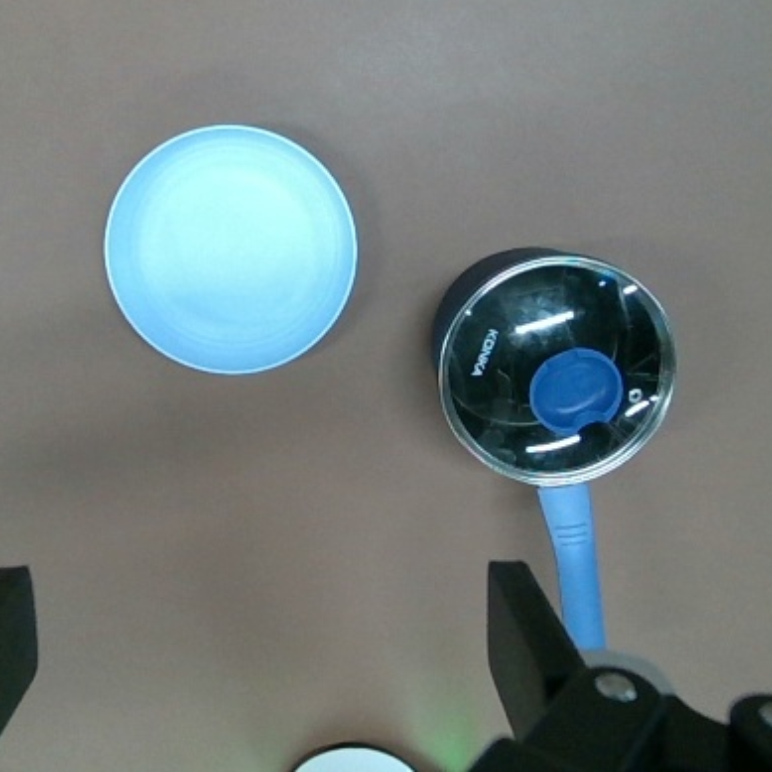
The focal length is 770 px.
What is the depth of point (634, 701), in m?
0.10
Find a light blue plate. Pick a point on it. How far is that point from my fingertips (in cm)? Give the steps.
Where the fingertips would meet: pixel (262, 578), depth ≈ 16.4 cm
Light blue plate: pixel (231, 249), depth ≈ 62.5 cm
Forward = object depth − fingertip depth = 62.5 − 16.4 = 46.1 cm
Right of the fingertips ≈ -5.5 cm
Down from the fingertips ≈ -10.0 cm
Total distance = √(forward² + right² + down²) = √(46.1² + (-5.5)² + (-10.0)²) = 47.5 cm
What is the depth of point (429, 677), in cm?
69.0
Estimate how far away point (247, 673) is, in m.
0.69
